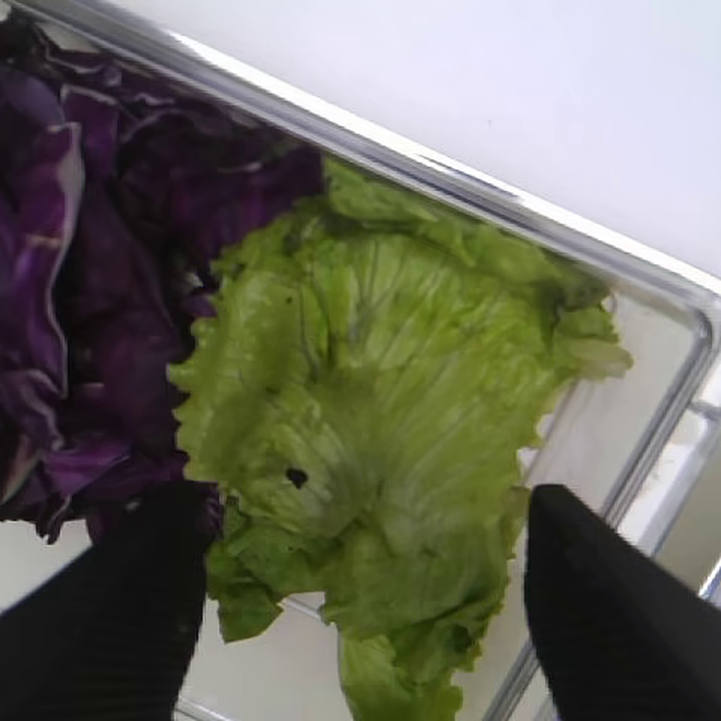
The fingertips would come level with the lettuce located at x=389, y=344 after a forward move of 5.9 cm.
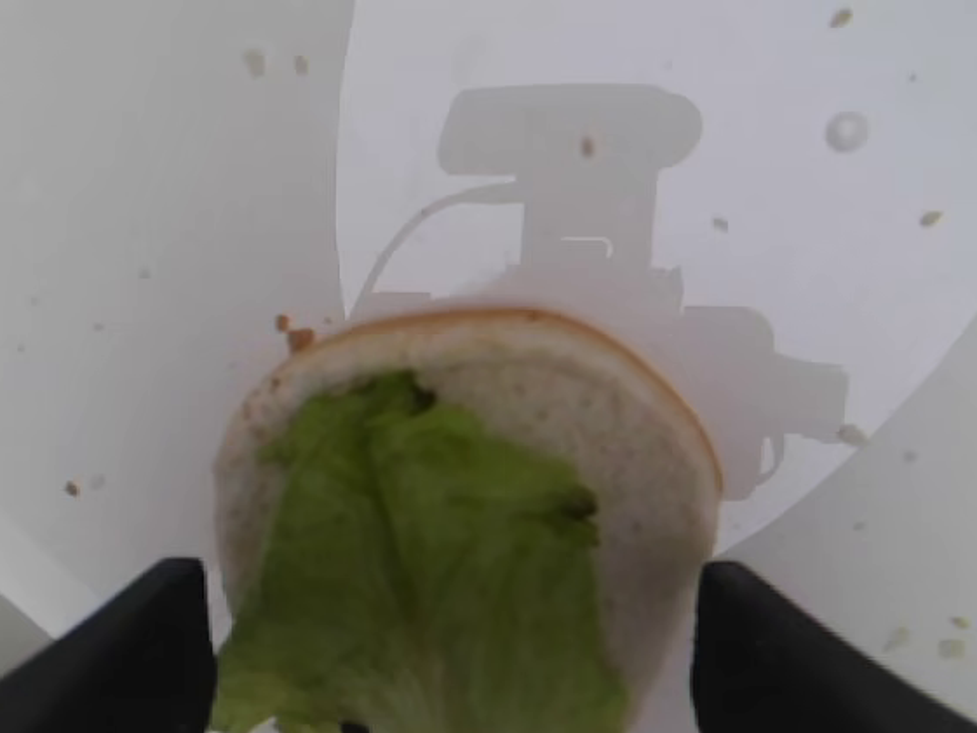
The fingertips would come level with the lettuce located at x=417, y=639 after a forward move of 1.6 cm.
